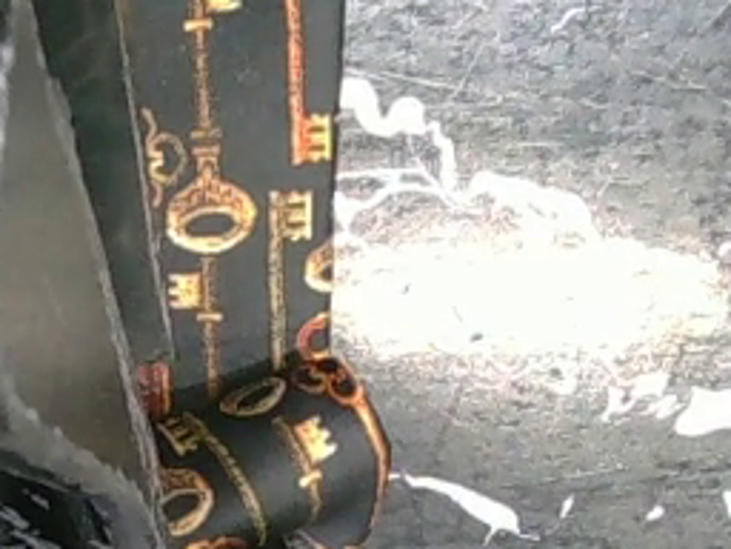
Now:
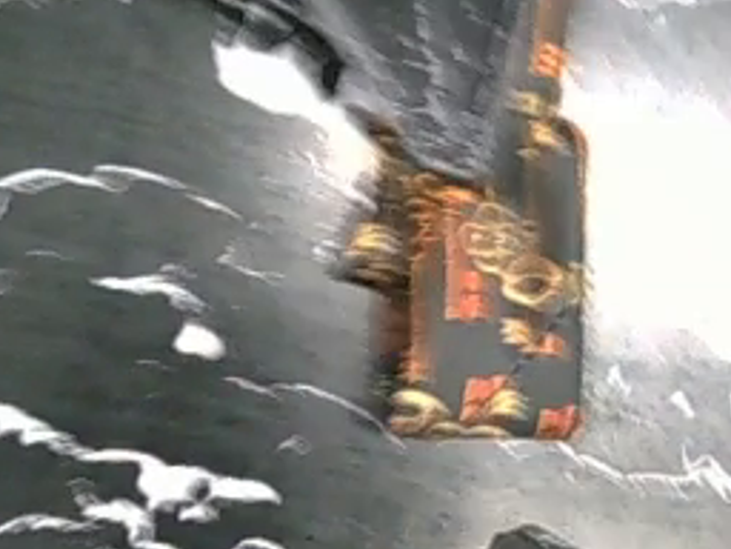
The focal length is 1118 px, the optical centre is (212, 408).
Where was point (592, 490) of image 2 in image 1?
out of view
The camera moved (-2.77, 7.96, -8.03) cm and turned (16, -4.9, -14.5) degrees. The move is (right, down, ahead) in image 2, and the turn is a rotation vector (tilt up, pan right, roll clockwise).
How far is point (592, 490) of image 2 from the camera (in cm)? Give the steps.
Match in image 1: out of view, so can't triangulate
Estimated depth ≈ 23.2 cm
